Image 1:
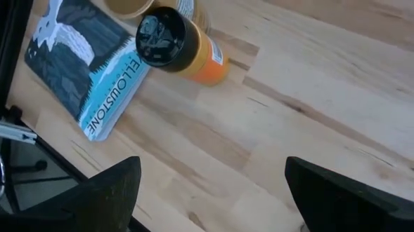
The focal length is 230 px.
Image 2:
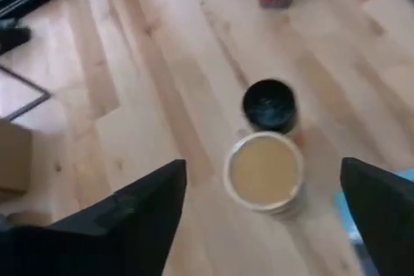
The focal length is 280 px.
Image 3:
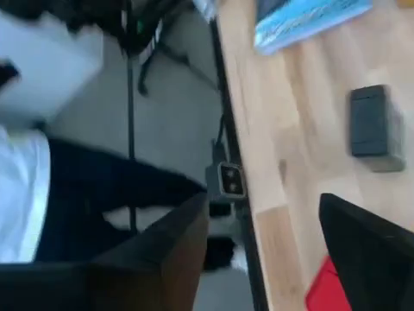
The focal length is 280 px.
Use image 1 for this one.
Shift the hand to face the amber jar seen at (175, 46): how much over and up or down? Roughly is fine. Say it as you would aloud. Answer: left: two centimetres, up: five centimetres
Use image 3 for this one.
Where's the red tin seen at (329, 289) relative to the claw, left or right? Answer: right
